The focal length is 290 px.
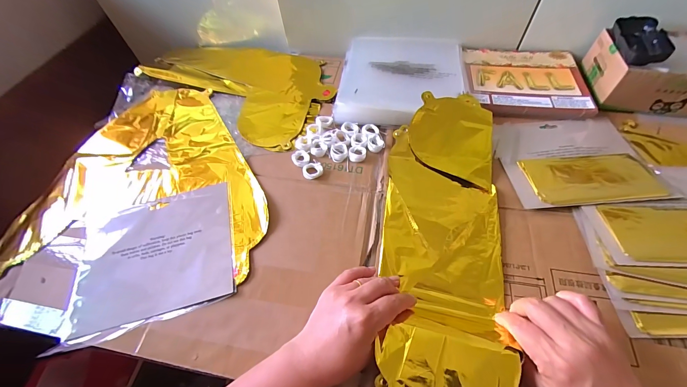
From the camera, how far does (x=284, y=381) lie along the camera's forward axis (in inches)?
10.18

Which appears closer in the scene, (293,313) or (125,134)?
(293,313)

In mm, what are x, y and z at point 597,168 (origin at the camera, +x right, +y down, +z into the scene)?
(348, -34, 399)

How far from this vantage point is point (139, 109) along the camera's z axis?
1.843 feet

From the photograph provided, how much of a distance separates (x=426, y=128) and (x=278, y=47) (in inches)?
16.53

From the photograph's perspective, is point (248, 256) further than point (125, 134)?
No

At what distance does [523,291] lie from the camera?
33.2 cm

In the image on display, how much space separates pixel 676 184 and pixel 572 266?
0.198 meters

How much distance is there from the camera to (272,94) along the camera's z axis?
547 mm

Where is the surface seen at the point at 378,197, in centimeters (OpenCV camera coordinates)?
(4.9, 0.5, 41.2)

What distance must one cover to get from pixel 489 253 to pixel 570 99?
12.75 inches

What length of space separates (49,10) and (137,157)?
1.136m

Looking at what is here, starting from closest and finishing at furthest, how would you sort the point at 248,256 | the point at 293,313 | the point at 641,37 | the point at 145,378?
1. the point at 293,313
2. the point at 248,256
3. the point at 641,37
4. the point at 145,378

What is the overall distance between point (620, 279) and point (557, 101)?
0.297 m

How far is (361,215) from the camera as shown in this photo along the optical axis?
39.8 centimetres

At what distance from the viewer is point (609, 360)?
0.234m

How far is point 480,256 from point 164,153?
50.7 cm

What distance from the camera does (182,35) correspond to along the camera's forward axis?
777 mm

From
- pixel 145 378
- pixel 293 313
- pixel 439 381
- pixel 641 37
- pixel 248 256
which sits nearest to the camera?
pixel 439 381

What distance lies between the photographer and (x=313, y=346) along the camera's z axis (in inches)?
10.62

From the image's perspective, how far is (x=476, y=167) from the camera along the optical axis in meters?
0.413

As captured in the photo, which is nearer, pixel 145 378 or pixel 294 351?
pixel 294 351

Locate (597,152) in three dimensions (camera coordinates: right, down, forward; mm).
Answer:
(365, -58, 418)
